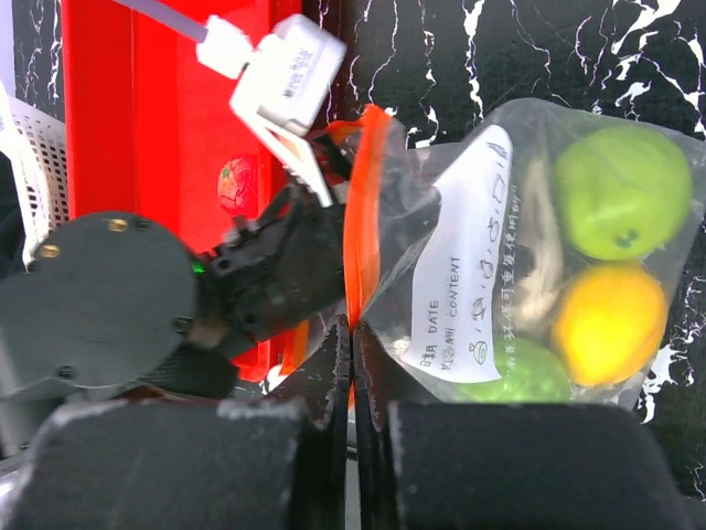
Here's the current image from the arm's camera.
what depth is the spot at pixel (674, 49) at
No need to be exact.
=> The camera is 29 centimetres from the spot at pixel (674, 49).
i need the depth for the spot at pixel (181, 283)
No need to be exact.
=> 15 centimetres, roughly.
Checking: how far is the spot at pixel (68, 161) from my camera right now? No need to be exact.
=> Depth: 48 centimetres.
